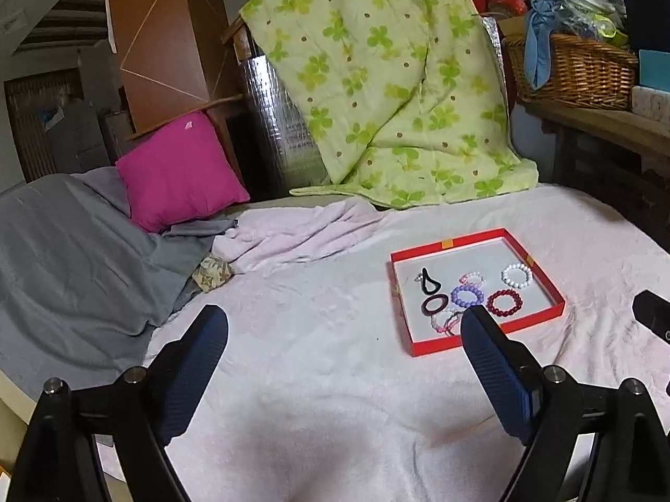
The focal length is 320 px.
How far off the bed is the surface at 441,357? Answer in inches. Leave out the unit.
0
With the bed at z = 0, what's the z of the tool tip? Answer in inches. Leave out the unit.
12
